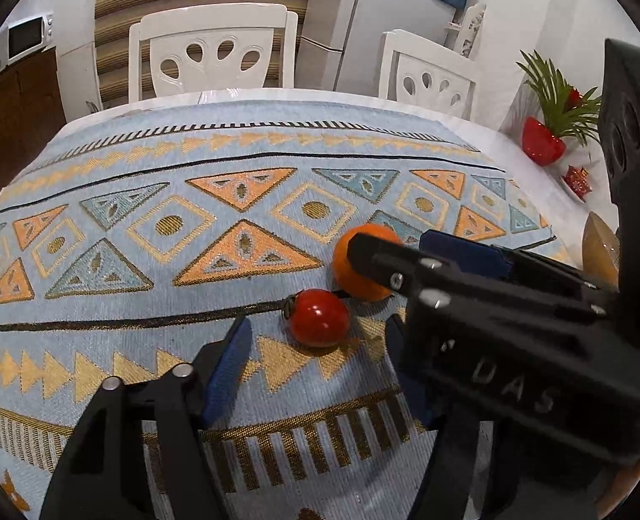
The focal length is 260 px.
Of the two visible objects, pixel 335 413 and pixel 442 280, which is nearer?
pixel 442 280

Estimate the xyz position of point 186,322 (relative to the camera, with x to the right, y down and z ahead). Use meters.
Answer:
(-0.067, 0.032, 0.117)

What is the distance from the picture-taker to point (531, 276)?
0.321 feet

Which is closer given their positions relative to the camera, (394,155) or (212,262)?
(212,262)

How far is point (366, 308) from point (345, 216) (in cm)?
7.0

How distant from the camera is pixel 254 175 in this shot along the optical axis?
7.31 inches

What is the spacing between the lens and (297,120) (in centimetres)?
27.2

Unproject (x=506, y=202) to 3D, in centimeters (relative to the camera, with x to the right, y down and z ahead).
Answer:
(23.0, -6.9, 25.5)

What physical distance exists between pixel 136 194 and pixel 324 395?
0.603ft

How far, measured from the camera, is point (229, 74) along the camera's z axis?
423mm

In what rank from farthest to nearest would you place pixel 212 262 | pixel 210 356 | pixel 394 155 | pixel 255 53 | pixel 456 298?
pixel 255 53, pixel 394 155, pixel 212 262, pixel 210 356, pixel 456 298

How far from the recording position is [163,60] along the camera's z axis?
0.34 metres

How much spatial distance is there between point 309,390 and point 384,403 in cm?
3.8

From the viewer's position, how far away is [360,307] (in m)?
0.14

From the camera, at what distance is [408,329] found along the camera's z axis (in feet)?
0.17

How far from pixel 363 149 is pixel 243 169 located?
0.12 m

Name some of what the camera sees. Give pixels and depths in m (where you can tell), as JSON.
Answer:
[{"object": "red potted plant", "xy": [543, 139]}, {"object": "orange", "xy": [352, 282], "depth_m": 0.132}, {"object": "red tomato", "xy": [317, 317], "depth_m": 0.113}, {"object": "brown fruit bowl", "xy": [598, 254]}, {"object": "red star ornament", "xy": [575, 178]}]

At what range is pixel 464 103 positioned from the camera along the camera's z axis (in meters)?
0.58
